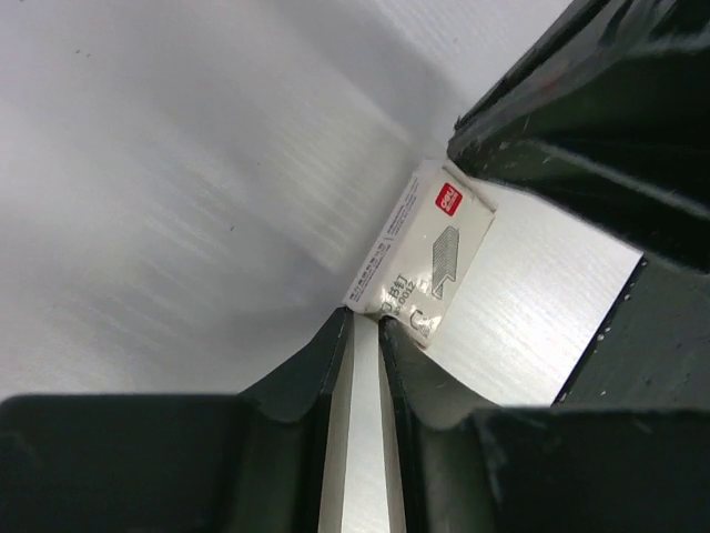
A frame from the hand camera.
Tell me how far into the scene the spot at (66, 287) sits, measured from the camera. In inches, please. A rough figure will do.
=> ~5 inches.
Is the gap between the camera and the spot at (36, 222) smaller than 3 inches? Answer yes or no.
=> No.
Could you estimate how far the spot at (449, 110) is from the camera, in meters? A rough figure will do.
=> ~0.16 meters.
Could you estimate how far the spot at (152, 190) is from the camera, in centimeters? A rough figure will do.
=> ~13 centimeters.
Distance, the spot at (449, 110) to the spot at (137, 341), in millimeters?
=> ~131 millimeters.
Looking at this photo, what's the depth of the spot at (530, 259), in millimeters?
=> ~181 millimeters.
